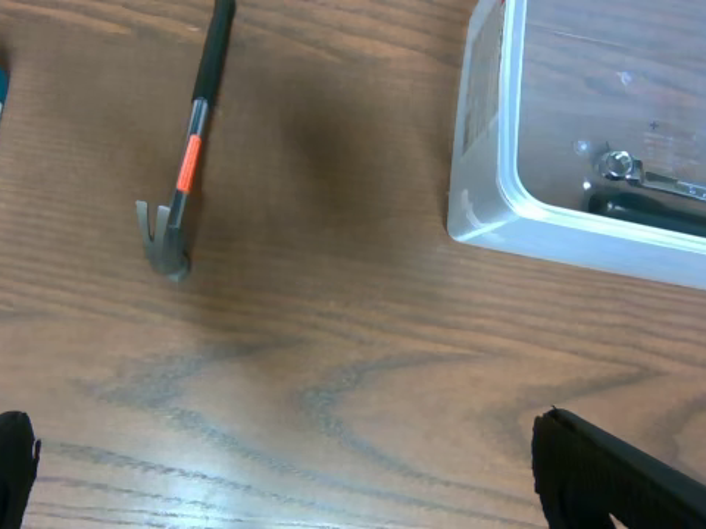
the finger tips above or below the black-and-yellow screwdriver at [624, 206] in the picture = Below
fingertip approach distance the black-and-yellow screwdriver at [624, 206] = 21.6 centimetres
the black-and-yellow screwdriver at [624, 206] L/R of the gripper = Right
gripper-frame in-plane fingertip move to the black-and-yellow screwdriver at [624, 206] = Right: 20.7 centimetres and down: 2.6 centimetres
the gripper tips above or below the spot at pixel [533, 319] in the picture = Below
